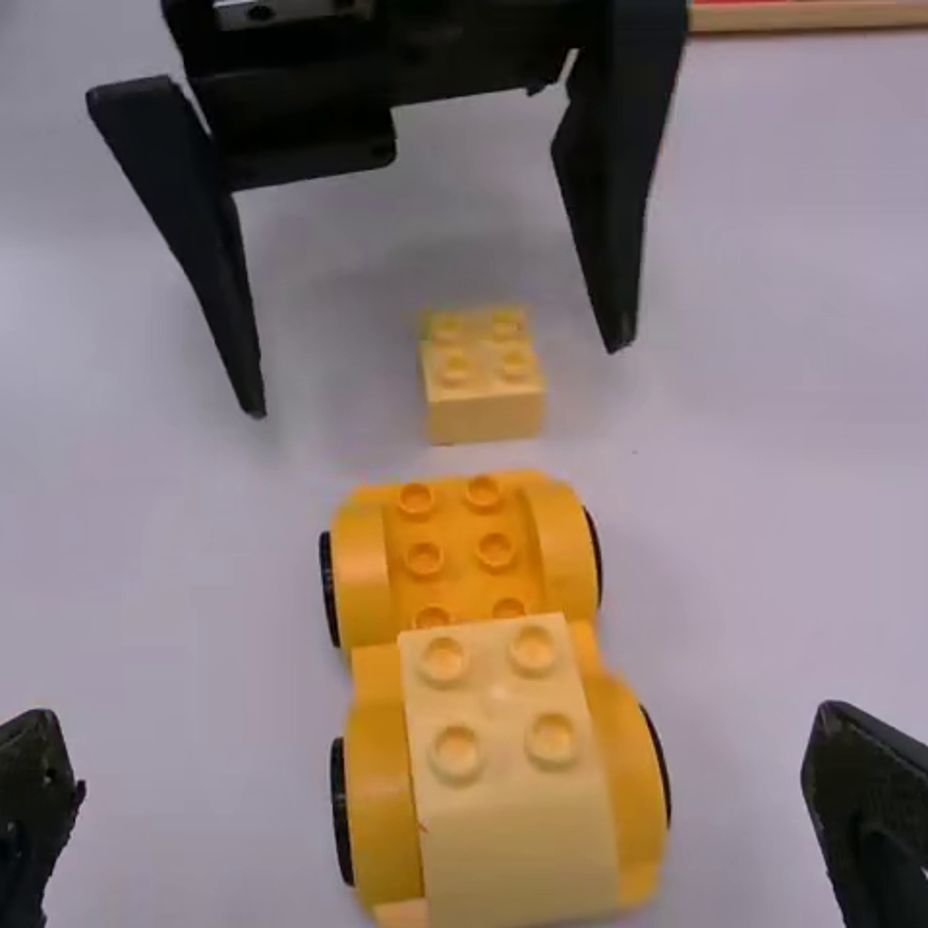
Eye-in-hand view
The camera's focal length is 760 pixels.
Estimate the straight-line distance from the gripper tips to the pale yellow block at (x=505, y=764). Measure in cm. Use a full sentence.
The gap from the gripper tips to the pale yellow block at (x=505, y=764) is around 3.3 cm.
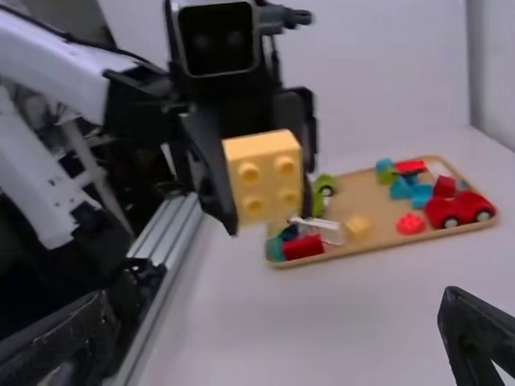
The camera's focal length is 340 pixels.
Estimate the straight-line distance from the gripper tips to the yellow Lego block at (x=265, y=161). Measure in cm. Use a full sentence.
The gap from the gripper tips to the yellow Lego block at (x=265, y=161) is around 6.4 cm.
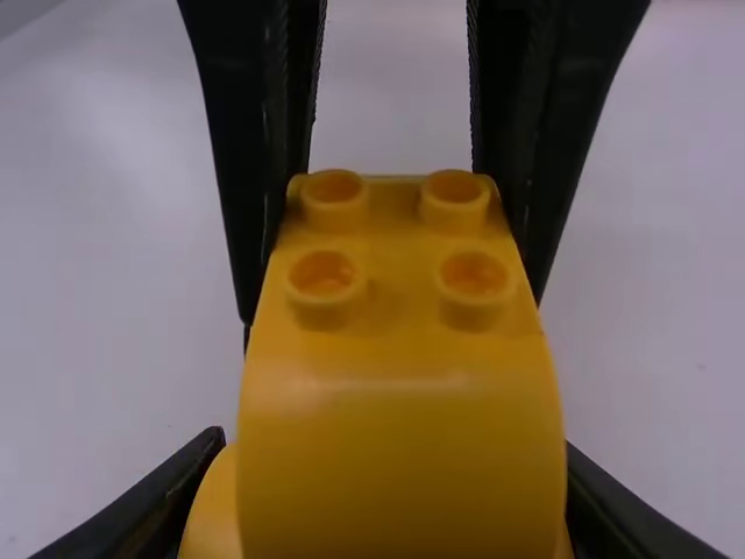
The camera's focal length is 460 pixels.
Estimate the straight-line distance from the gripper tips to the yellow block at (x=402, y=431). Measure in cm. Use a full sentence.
The gap from the gripper tips to the yellow block at (x=402, y=431) is around 5.4 cm.
